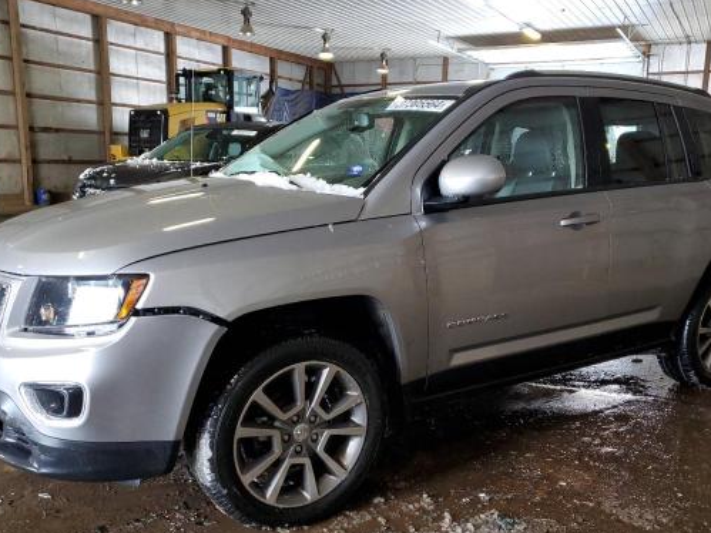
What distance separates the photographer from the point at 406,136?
2.84 m

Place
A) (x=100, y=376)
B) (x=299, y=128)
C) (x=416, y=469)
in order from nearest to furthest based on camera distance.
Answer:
(x=100, y=376), (x=416, y=469), (x=299, y=128)

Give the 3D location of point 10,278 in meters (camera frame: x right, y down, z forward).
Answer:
(-1.11, 0.04, 2.21)

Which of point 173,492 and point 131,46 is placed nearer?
point 173,492

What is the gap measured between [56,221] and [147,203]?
1.05 ft

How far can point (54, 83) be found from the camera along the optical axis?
16.2 meters

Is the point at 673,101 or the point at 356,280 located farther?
the point at 673,101

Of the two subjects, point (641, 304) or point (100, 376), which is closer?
point (100, 376)

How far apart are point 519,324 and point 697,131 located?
175 centimetres

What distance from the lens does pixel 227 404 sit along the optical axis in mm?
2219

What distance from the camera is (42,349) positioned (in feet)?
6.73

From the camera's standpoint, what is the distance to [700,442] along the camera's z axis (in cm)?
326

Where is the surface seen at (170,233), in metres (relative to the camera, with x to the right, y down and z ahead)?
(-0.59, -0.11, 2.17)

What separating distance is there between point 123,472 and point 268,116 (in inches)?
671

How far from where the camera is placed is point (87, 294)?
2074 millimetres

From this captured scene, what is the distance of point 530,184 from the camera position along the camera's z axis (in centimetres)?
296

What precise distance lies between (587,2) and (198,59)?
10.9 meters

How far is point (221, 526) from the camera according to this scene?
248 centimetres

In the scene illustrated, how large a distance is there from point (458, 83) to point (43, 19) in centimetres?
1557

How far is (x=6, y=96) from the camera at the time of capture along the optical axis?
15127 mm

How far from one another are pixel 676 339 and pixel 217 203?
2740 mm

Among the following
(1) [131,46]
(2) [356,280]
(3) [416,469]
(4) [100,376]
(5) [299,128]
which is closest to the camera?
(4) [100,376]

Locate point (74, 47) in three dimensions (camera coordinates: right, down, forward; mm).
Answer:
(-6722, -5231, 16634)
